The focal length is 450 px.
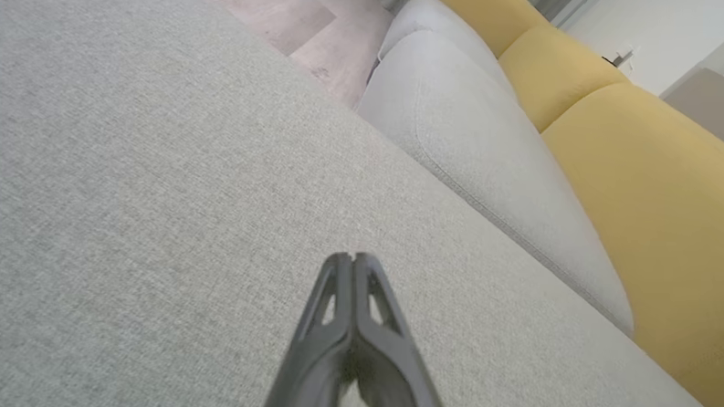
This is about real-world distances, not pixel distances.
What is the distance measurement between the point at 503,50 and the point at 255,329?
9.219 ft

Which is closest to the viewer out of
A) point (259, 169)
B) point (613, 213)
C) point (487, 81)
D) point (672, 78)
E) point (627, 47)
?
point (259, 169)

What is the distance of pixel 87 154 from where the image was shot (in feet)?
0.63

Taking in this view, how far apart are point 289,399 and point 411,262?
0.23 metres

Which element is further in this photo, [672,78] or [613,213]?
[672,78]

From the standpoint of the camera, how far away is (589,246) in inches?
31.98

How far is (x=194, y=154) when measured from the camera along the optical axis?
0.23m

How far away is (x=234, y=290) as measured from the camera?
0.19 metres

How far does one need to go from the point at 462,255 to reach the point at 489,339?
0.08 meters

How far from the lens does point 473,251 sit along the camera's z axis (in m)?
0.38

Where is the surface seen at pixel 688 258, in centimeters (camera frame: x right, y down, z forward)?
(61.6, 10.4, 83.3)

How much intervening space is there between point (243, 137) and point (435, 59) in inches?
37.28

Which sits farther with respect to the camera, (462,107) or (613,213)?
(613,213)

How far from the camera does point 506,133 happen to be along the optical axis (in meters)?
0.93

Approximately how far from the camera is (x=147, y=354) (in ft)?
0.49

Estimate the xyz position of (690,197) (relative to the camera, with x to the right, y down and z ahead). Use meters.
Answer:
(0.685, -0.012, 0.930)

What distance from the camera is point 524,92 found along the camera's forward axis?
1987 millimetres

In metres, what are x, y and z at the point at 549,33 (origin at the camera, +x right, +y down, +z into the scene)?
(0.936, -0.852, 2.295)

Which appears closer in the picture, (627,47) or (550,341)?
(550,341)

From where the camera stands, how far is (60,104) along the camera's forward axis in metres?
0.20

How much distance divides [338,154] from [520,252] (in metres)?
0.25

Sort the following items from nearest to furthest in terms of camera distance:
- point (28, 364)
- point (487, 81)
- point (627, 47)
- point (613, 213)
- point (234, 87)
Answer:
point (28, 364)
point (234, 87)
point (613, 213)
point (487, 81)
point (627, 47)

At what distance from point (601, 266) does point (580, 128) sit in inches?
32.44
